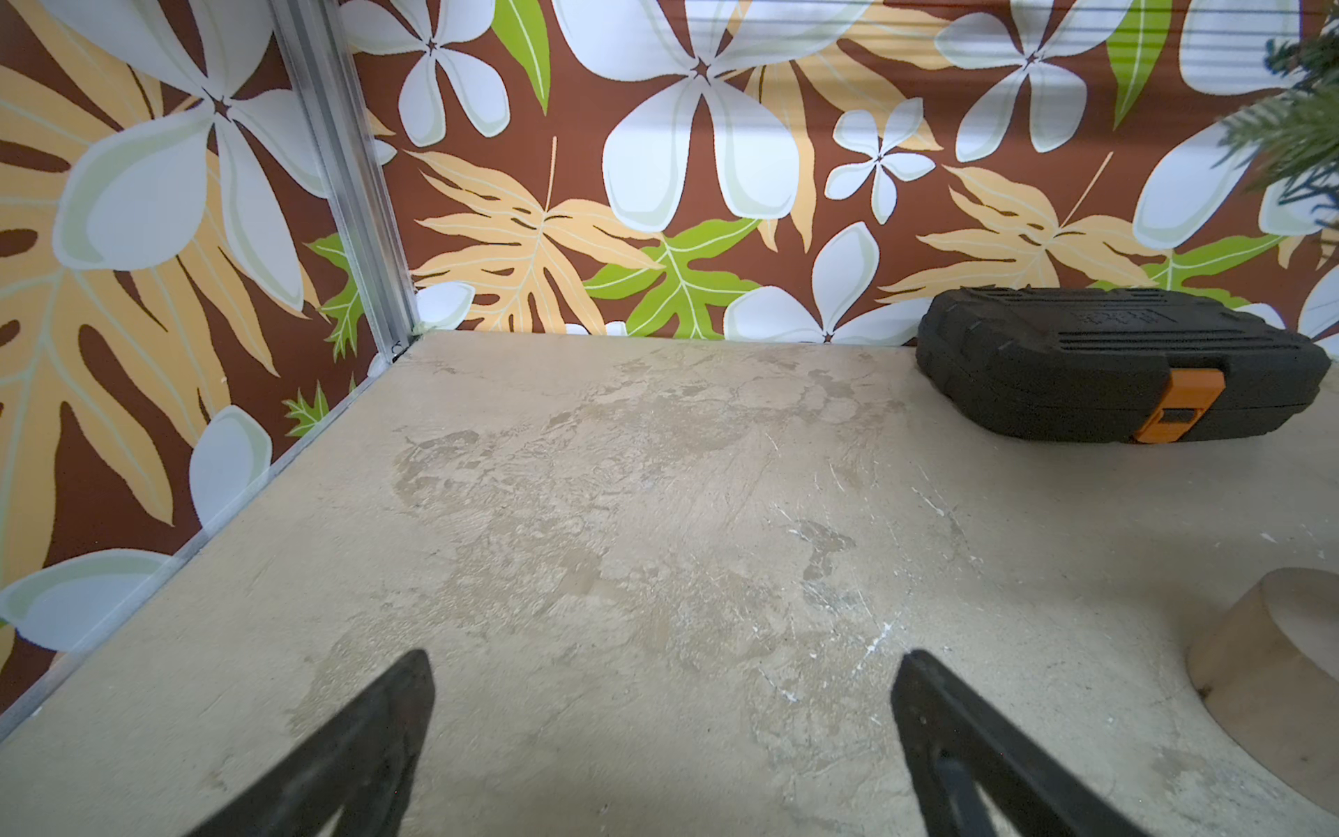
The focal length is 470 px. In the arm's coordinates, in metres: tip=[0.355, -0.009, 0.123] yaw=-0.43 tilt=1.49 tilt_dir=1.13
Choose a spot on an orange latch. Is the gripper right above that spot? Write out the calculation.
Orange latch: pixel (1192, 393)
Where the gripper would land: below the image
Offset right in the image ≈ 0.363 m
Offset up in the image ≈ 0.224 m
Image right, in the arm's axes = (cos(yaw), sin(yaw)) = (cos(-0.43), sin(-0.43)) = (0.909, -0.417)
Image up, in the arm's axes = (-sin(yaw), cos(yaw)) = (0.417, 0.909)
Move = offset right × image right + offset up × image up = 0.363 × (0.909, -0.417) + 0.224 × (0.417, 0.909) = (0.423, 0.052) m
Target = tip + move = (0.355, -0.009) + (0.423, 0.052) = (0.778, 0.043) m
Length of the move = √(0.423² + 0.052²) = 0.426 m
Lined up (within 0.02 m)? 0.426 ≥ 0.02, so no
